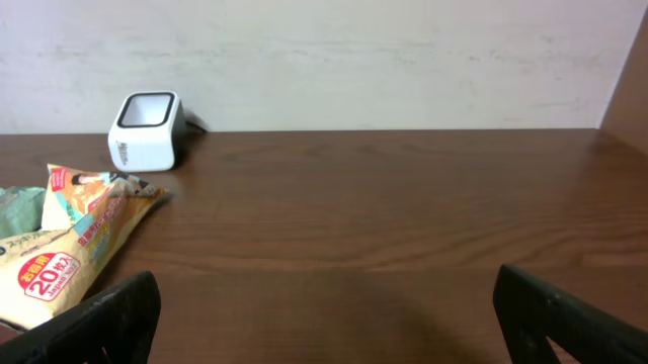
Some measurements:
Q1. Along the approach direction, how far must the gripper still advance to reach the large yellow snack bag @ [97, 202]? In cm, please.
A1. Something like 21.3cm.

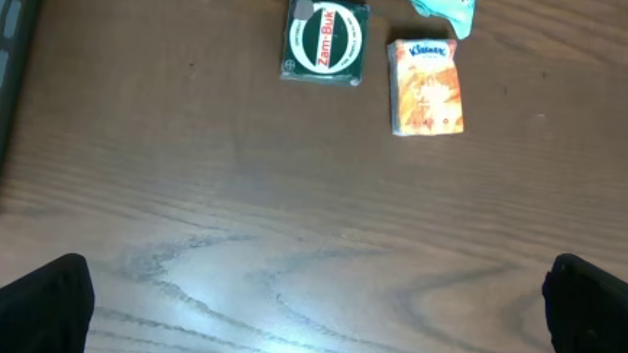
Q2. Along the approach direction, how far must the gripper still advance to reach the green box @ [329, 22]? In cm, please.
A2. Something like 28.6cm.

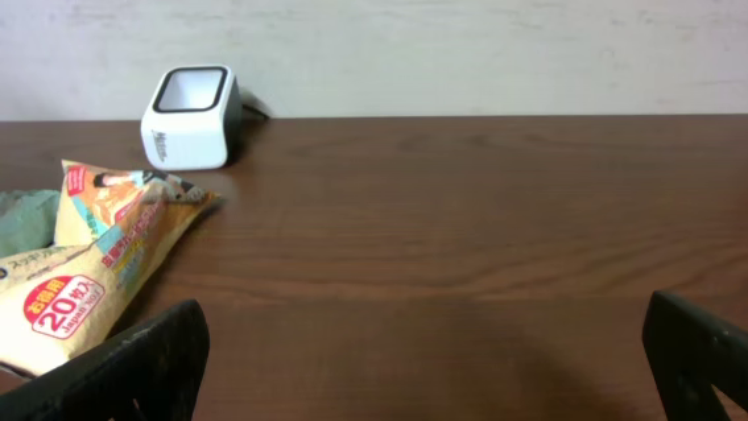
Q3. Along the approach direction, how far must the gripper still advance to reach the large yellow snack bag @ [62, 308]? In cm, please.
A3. Something like 12.6cm.

